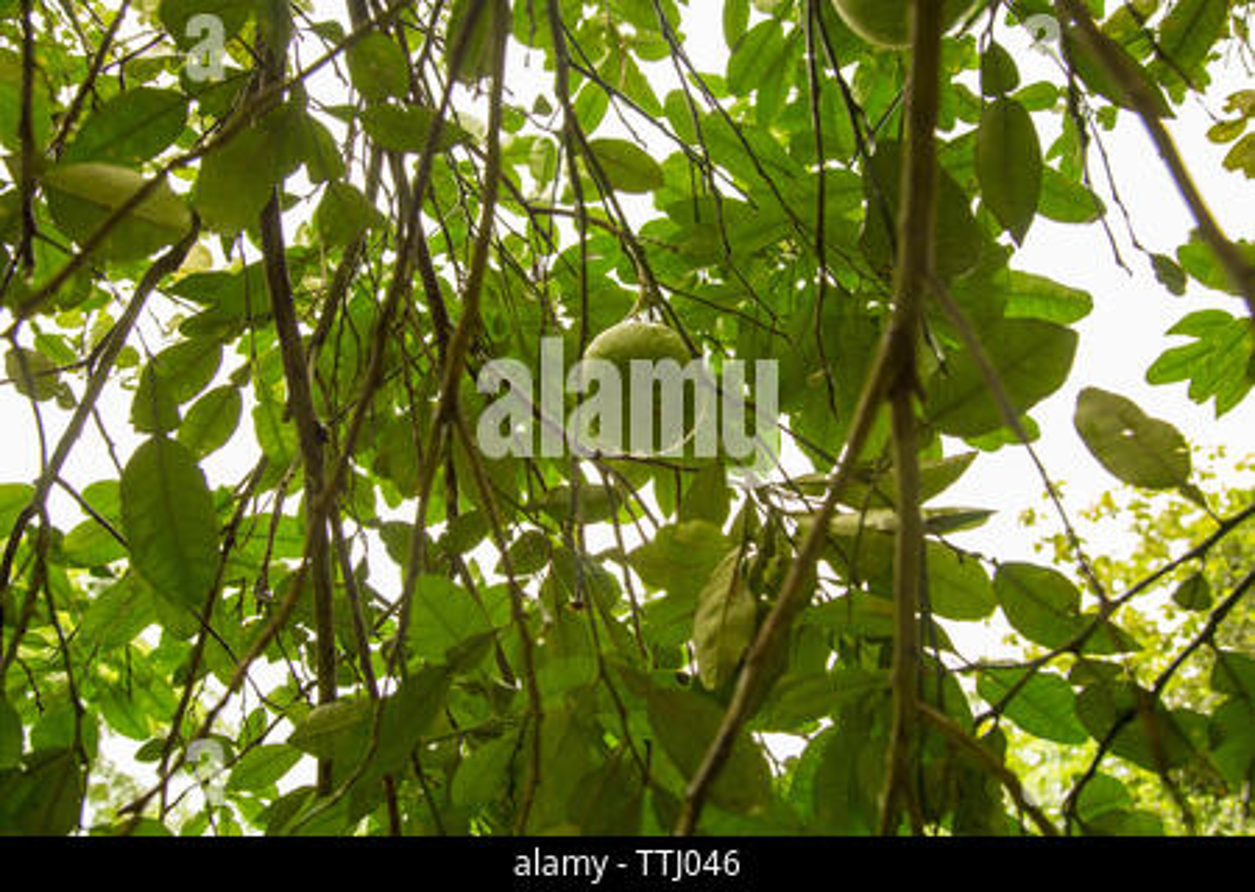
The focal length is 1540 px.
length of the green leaf @ (171,522): 0.111 metres
the green leaf @ (171,522) width estimate: 0.058 metres
depth of the green leaf @ (171,522): 0.986 metres
the green citrus fruit @ (623,360) major axis length: 0.090 metres
